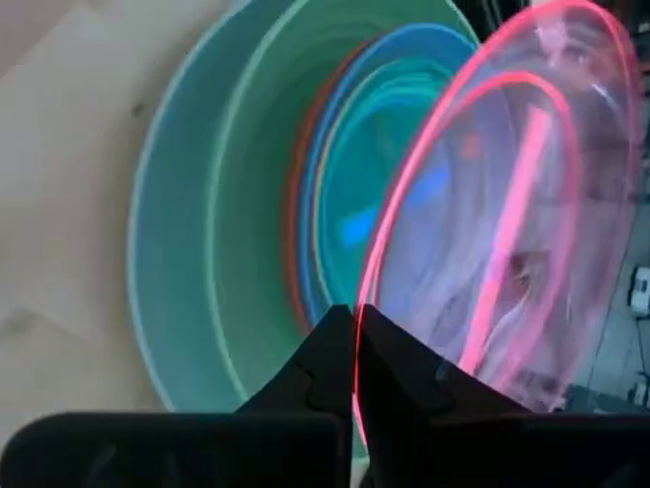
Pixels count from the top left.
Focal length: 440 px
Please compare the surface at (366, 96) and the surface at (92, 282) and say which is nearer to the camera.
surface at (92, 282)
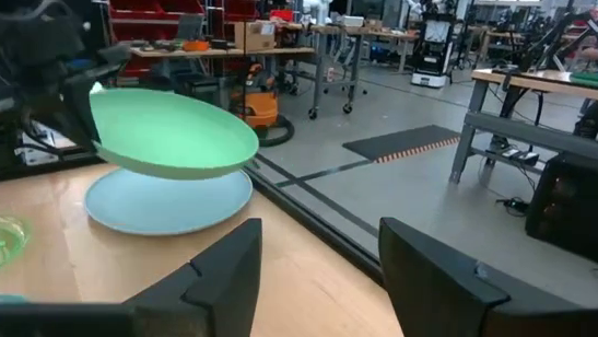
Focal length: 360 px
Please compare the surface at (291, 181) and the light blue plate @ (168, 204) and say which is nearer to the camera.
light blue plate @ (168, 204)
